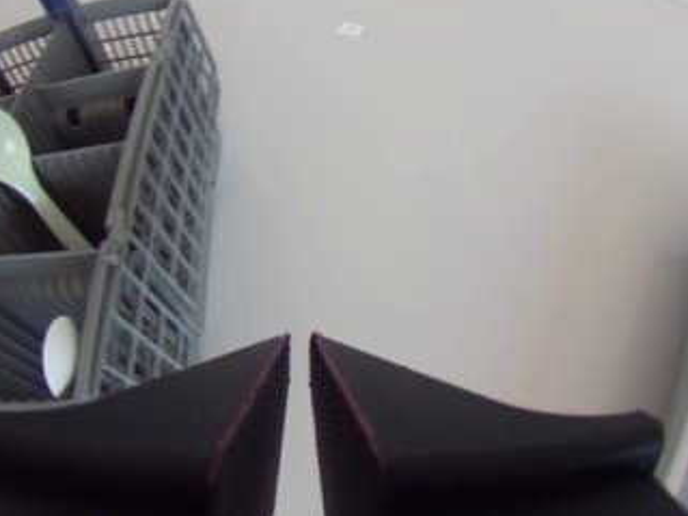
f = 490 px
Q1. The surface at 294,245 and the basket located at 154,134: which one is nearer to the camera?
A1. basket located at 154,134

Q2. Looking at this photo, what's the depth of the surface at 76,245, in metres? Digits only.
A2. 0.193

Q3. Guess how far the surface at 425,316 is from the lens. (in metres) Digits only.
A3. 0.255

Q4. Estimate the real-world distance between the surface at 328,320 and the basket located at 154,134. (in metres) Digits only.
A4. 0.129

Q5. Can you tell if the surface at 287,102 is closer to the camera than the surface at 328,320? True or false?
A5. false

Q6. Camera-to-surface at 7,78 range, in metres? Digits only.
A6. 0.244

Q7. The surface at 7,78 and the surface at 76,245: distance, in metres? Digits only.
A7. 0.153

